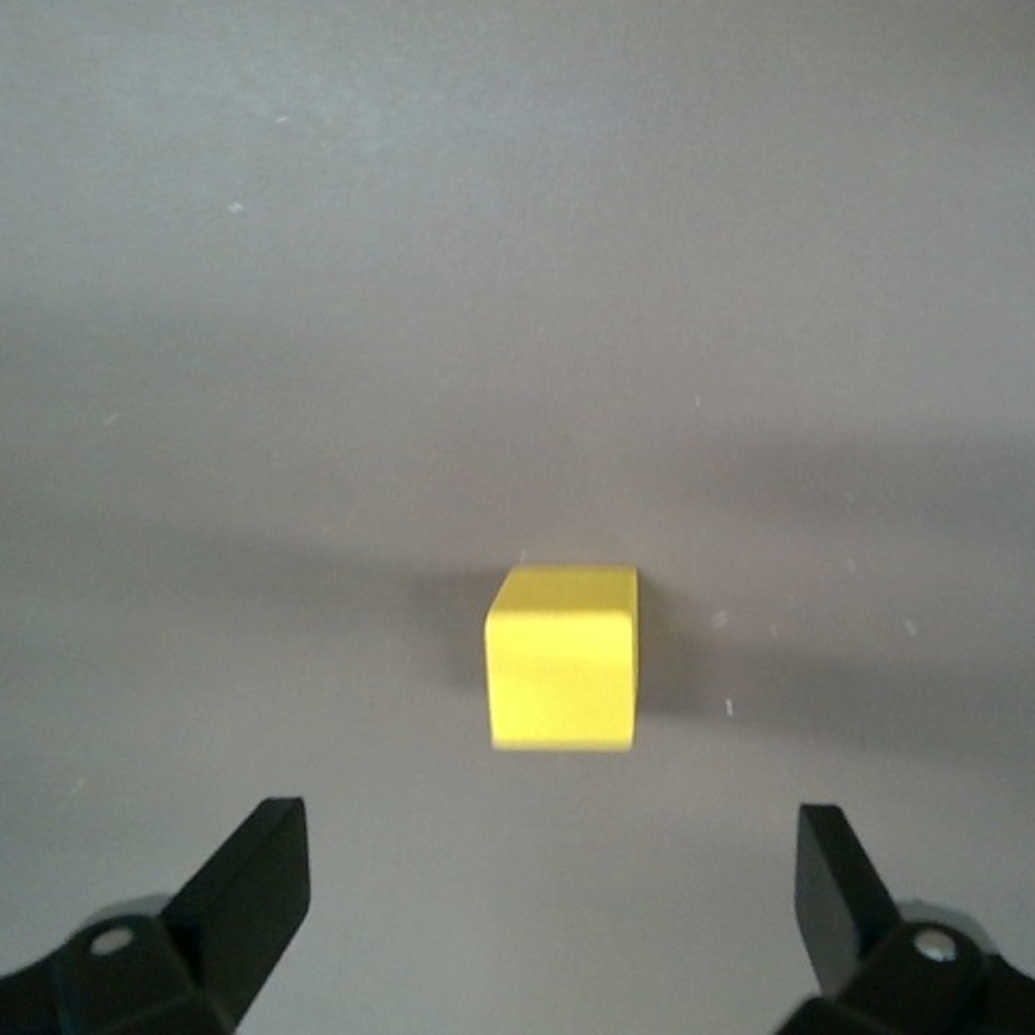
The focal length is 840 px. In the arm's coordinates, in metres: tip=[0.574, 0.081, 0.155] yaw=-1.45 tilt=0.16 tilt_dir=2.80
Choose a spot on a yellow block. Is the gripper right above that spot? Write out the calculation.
Yellow block: pixel (559, 624)
Spot straight below the gripper: (603, 614)
Gap right in the image: about -0.013 m
Gap up in the image: about -0.001 m
Image right, in the arm's axes = (cos(yaw), sin(yaw)) = (cos(-1.45), sin(-1.45)) = (0.121, -0.993)
Image up, in the arm's axes = (-sin(yaw), cos(yaw)) = (0.993, 0.121)
Move = gap right * image right + gap up * image up = -0.013 * (0.121, -0.993) + (-0.001) * (0.993, 0.121) = (-0.003, 0.013) m
New position = tip + move = (0.574, 0.081) + (-0.003, 0.013) = (0.571, 0.094) m
Length of the move = sqrt((-0.003)^2 + 0.013^2) = 0.013 m
Lined up (within 0.02 m)? 0.013 < 0.02, so yes
